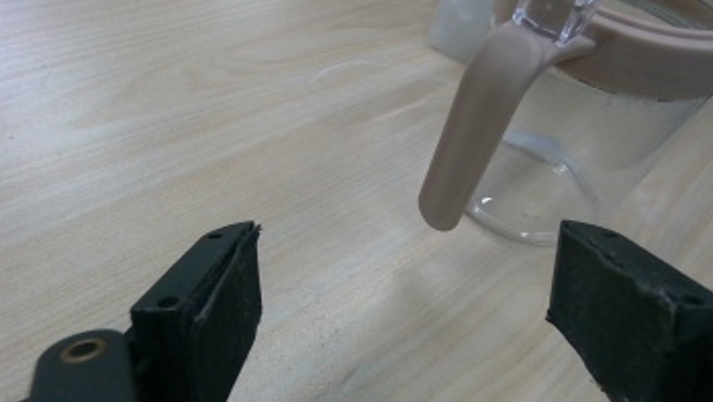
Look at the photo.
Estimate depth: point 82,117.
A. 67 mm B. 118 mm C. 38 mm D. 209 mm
D.
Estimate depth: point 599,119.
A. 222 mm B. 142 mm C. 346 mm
B.
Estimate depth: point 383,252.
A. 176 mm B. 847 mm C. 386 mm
A.
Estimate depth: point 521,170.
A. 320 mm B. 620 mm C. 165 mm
C.
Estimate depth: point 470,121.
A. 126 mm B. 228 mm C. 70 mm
A.
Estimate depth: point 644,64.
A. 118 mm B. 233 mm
A.
